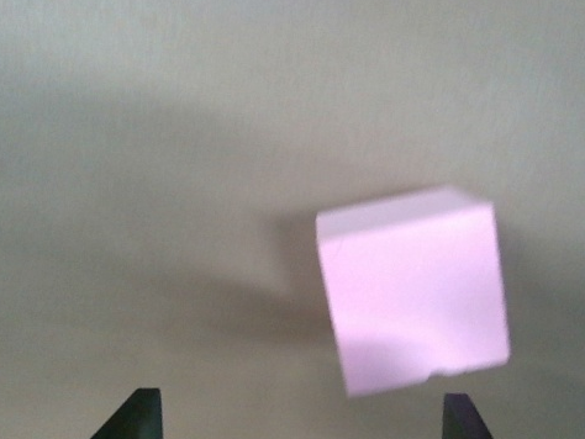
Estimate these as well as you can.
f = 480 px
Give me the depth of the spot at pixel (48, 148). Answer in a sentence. Looking through the camera, the spot at pixel (48, 148) is about 22.0 cm away.
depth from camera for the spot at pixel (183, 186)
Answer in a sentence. The spot at pixel (183, 186) appears at a camera distance of 22.0 cm.
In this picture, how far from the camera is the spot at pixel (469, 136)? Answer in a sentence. Measured from the camera, the spot at pixel (469, 136) is 21.0 cm away.
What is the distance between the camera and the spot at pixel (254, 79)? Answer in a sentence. The scene depth at the spot at pixel (254, 79) is 21.0 cm.
